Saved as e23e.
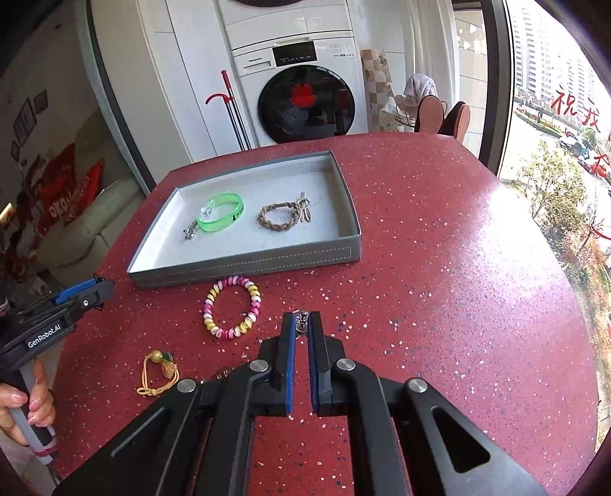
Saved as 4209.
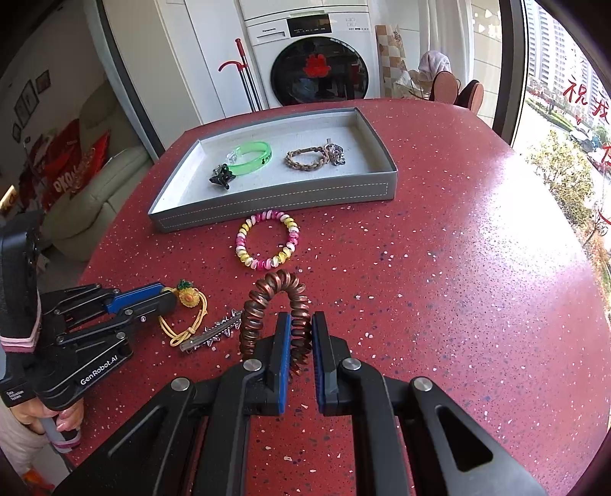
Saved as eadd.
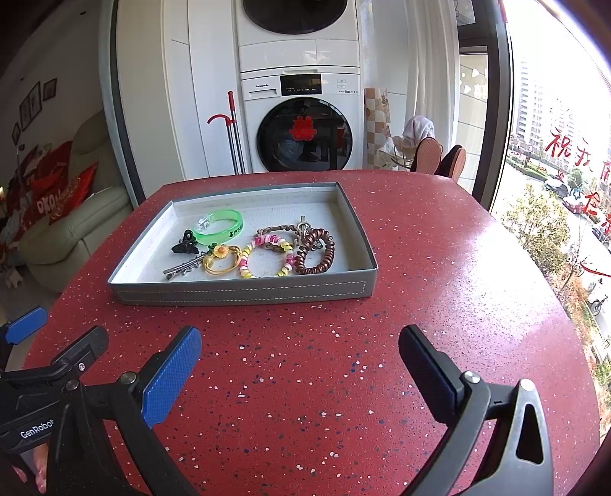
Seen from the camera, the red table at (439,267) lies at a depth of 243 millimeters.
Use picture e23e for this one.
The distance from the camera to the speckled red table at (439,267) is 212 millimeters.
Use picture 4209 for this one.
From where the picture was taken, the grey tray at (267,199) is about 229 millimeters away.
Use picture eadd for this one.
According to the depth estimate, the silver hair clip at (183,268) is 253 millimeters from the camera.
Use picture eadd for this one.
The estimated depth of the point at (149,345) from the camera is 183 millimeters.
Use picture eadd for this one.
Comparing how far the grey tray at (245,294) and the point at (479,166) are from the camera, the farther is the point at (479,166).
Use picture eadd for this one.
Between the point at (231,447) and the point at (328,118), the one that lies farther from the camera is the point at (328,118).
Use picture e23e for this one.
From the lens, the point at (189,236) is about 314 millimeters away.
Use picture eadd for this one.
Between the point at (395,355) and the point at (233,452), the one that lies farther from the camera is the point at (395,355).
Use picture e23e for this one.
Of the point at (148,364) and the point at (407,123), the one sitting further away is the point at (407,123).
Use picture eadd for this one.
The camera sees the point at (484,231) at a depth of 295 millimeters.
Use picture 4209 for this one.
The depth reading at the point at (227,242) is 236 millimeters.
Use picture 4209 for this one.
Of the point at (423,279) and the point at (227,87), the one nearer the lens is the point at (423,279).
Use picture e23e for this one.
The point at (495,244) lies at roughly 212 millimeters from the camera.
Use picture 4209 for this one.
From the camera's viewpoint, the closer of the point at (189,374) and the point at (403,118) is the point at (189,374).
